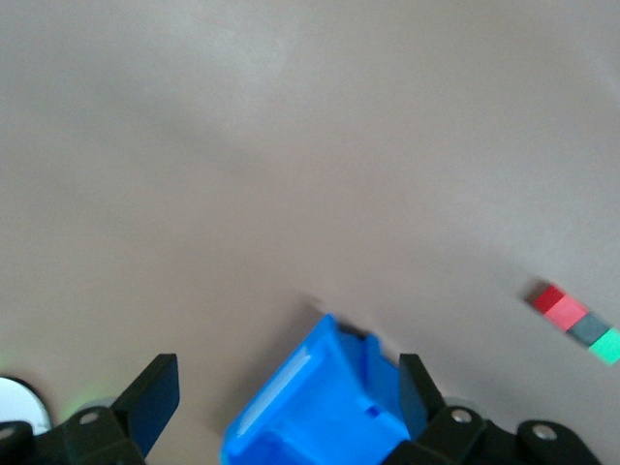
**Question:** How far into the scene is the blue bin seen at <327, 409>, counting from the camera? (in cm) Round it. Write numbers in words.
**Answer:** fifty-six centimetres

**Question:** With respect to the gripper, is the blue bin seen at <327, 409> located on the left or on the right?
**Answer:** right

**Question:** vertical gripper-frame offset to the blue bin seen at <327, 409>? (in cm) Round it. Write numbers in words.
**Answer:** twenty-three centimetres down

